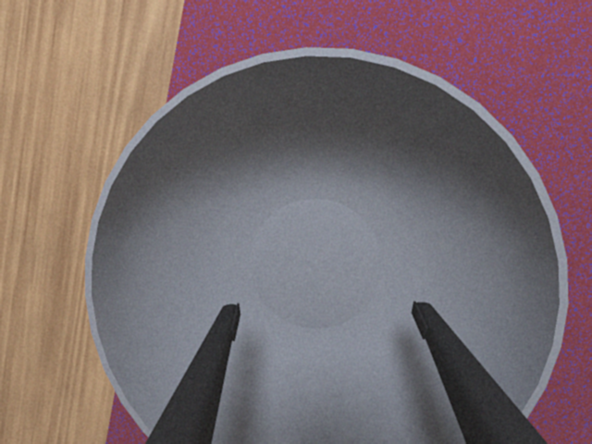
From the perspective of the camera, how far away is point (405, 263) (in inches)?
6.96

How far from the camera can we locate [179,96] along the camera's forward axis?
0.12m

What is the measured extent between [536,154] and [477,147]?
7.2 cm

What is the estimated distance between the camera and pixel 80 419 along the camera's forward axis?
0.21m

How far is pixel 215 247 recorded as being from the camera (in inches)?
7.19

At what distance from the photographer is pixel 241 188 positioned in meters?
0.18

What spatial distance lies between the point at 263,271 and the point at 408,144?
10.5 cm

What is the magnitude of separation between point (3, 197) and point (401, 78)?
24.7 cm

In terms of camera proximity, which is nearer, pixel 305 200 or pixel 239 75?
pixel 239 75

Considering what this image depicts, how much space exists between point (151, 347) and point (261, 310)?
6.1 centimetres

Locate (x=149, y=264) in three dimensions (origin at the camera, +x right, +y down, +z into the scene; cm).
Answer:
(-7.5, 2.2, 16.1)

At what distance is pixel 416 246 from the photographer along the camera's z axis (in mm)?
172

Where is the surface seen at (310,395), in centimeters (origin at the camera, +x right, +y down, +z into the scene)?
(0.8, 9.7, 17.6)

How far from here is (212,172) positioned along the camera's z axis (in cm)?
16.5

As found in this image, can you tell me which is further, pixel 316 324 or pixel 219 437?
pixel 316 324

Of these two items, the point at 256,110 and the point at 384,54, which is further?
the point at 384,54

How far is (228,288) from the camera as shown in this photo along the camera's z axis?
0.615 ft

